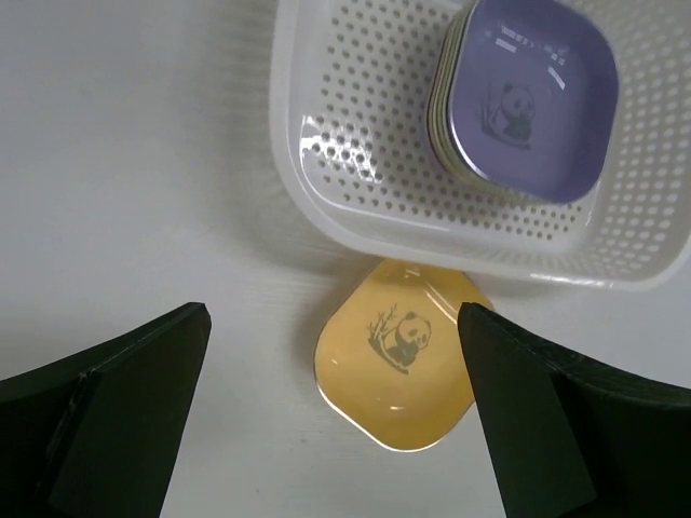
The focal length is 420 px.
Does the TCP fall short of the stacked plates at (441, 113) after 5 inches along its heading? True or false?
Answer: true
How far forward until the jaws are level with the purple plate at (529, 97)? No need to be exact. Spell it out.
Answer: nine inches
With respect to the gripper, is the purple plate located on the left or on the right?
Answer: right
